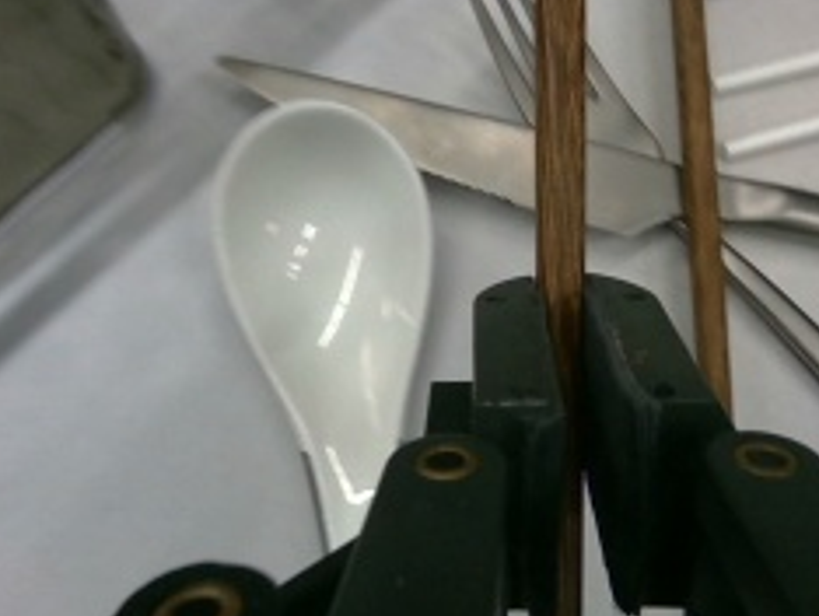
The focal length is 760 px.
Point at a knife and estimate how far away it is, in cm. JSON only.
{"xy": [491, 155], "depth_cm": 16.7}
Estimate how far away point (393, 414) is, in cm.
14.8
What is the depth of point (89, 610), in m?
0.144
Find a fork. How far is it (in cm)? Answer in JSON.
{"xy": [614, 117], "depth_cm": 17.8}
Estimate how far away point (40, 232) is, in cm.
16.1
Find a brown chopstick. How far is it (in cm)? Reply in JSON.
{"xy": [561, 78], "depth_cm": 9.1}
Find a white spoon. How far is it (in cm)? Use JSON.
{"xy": [323, 239], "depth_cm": 15.7}
